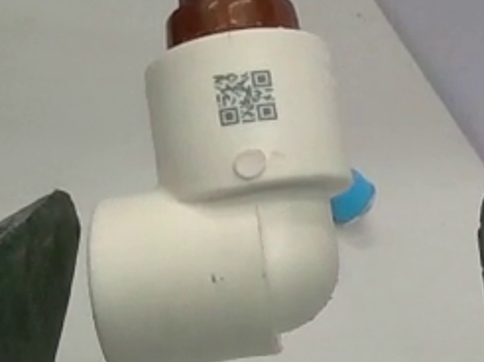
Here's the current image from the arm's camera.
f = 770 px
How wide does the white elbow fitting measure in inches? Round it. 2 in
